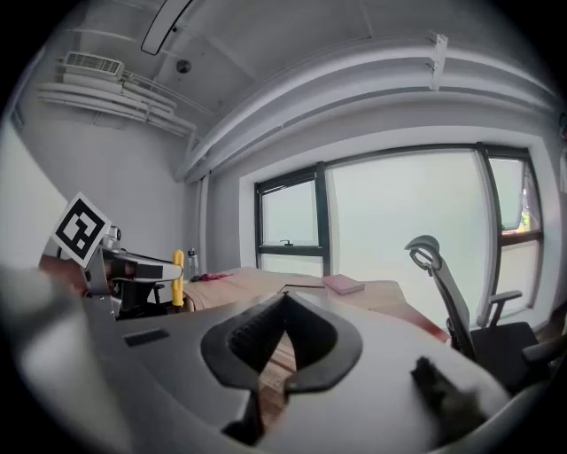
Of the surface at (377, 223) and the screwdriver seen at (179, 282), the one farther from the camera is the surface at (377, 223).
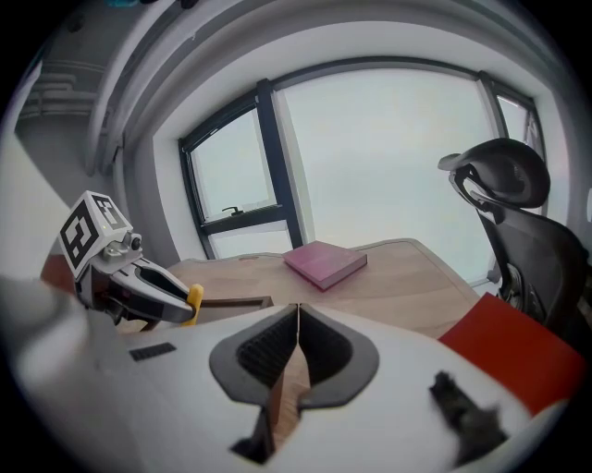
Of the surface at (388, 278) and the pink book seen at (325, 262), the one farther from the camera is the pink book seen at (325, 262).
